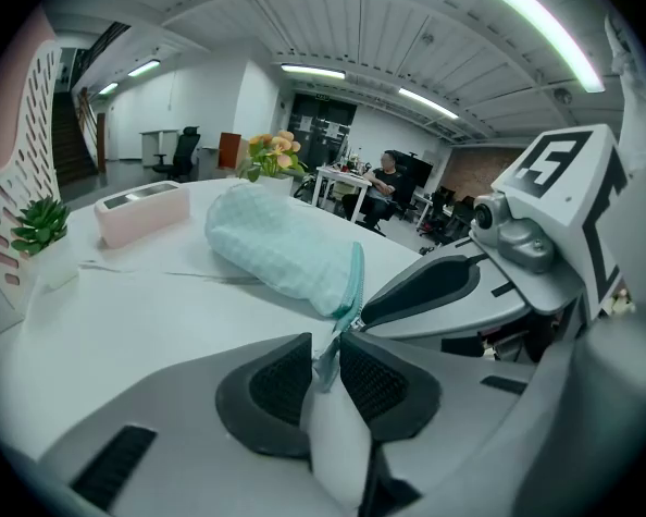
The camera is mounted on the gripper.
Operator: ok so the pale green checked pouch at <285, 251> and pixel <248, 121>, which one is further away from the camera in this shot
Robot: Pixel <248, 121>, by depth.
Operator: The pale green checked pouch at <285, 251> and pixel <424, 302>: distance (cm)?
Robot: They're about 13.0 centimetres apart.
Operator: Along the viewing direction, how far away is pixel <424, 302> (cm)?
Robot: Looks like 12.0 centimetres.
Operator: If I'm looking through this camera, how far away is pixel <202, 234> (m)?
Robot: 0.190 metres or so.
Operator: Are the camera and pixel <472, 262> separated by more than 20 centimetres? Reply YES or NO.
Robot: NO
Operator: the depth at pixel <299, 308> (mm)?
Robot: About 140 millimetres.
